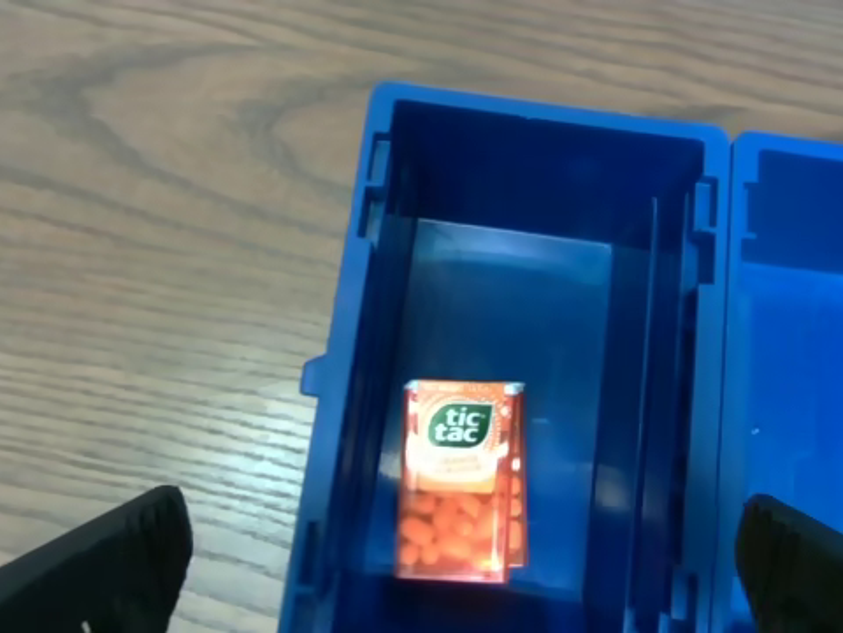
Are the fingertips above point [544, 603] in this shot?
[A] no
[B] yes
[B]
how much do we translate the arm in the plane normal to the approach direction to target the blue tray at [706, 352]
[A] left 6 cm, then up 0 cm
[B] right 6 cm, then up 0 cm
[B]
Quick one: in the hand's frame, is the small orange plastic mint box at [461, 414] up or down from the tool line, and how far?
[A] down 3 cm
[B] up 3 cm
[A]
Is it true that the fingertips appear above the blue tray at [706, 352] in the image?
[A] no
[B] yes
[A]
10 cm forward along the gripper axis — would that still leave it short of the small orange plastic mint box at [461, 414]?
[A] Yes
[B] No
[B]
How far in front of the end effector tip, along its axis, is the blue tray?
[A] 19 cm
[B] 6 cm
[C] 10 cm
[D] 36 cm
[B]
